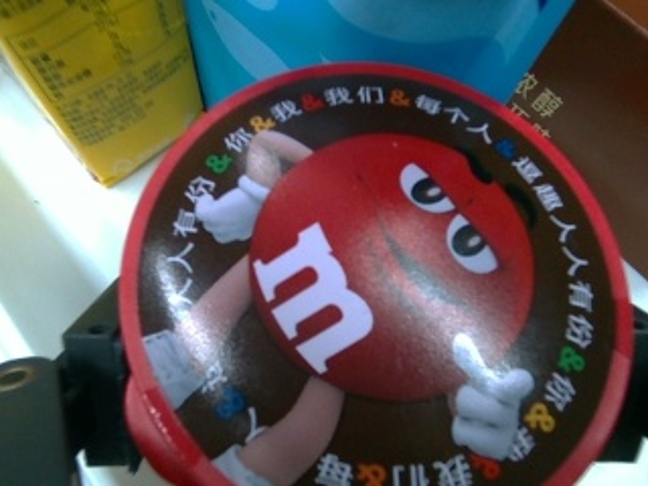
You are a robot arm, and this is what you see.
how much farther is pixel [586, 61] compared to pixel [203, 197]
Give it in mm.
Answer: 50
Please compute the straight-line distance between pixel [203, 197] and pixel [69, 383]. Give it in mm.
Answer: 39
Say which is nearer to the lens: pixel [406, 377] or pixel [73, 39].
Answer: pixel [406, 377]
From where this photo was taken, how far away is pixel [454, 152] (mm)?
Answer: 74
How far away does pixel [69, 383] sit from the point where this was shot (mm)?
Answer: 70
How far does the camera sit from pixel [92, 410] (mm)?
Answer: 71
